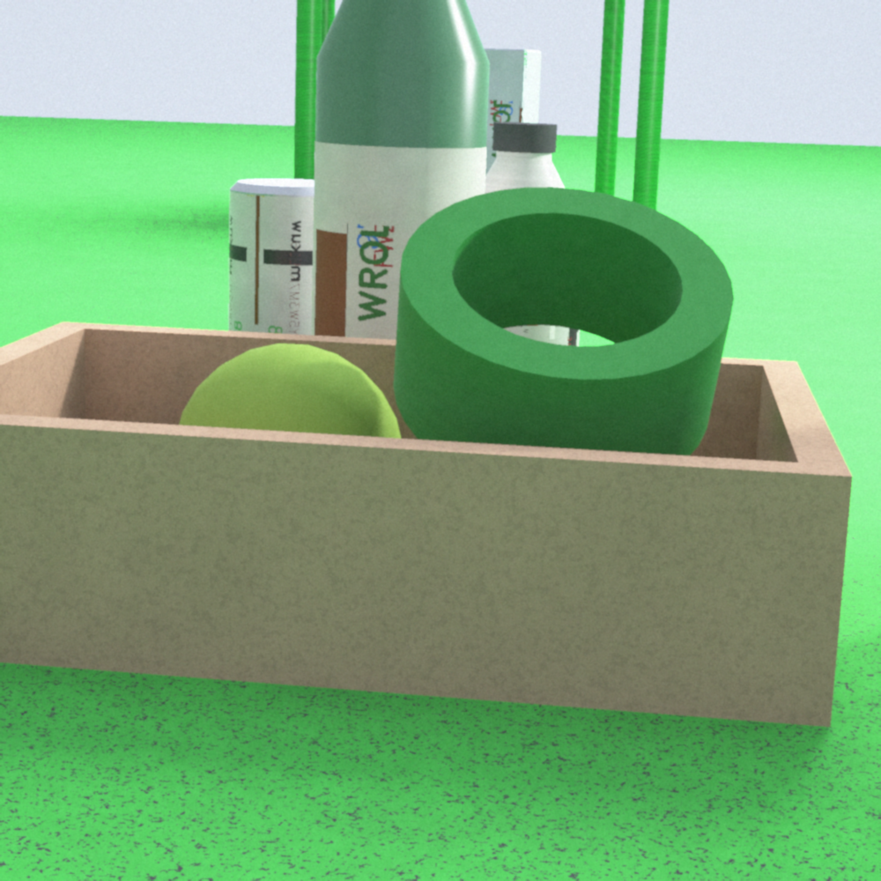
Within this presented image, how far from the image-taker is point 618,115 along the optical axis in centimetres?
226.5

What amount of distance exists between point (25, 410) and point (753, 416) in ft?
0.91

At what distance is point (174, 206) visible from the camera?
2172mm

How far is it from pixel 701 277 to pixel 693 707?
0.481ft

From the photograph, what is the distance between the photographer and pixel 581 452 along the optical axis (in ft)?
1.64

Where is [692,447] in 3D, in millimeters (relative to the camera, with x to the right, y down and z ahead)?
(83, 2, 567)

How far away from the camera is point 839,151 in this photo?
469.7 cm

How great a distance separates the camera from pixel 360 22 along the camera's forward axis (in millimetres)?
722

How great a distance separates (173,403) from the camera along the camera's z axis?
0.70m

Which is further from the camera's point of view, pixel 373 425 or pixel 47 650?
pixel 373 425

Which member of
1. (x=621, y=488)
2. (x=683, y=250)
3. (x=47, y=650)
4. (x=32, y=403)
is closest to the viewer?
(x=621, y=488)

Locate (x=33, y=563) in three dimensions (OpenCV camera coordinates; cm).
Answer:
(-12.3, 3.7, 51.7)

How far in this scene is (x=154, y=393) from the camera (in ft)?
2.28

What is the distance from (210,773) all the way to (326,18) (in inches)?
74.31

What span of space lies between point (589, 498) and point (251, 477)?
9.9 cm

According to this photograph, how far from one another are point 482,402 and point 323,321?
0.23 metres

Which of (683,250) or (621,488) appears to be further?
(683,250)

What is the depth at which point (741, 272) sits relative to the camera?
1658mm

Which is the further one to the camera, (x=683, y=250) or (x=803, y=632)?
(x=683, y=250)

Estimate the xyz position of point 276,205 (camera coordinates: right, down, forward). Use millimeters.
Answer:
(-83, -119, 865)

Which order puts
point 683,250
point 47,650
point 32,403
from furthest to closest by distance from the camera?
point 32,403 → point 683,250 → point 47,650

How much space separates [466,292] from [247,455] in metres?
0.12

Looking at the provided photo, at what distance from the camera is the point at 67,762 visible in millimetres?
453
